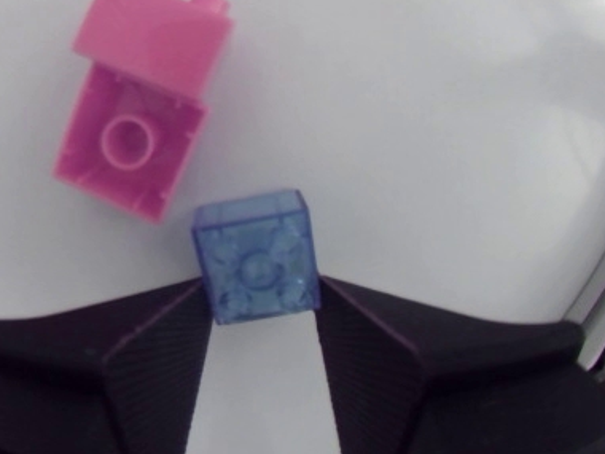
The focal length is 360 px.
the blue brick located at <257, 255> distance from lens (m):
0.095
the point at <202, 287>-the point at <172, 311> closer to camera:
point at <172, 311>
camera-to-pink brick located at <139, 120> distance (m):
0.076
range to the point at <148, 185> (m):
0.084
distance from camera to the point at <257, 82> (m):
0.098
